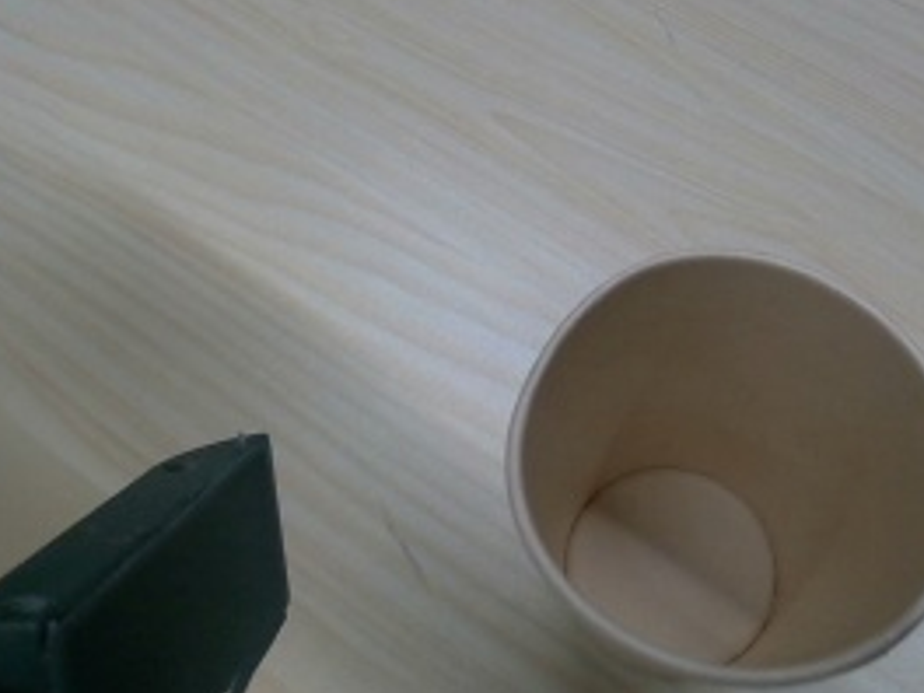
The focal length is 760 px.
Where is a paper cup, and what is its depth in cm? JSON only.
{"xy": [740, 467], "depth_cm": 19.4}
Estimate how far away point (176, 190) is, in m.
0.24
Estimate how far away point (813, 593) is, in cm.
16.7
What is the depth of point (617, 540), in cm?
19.7
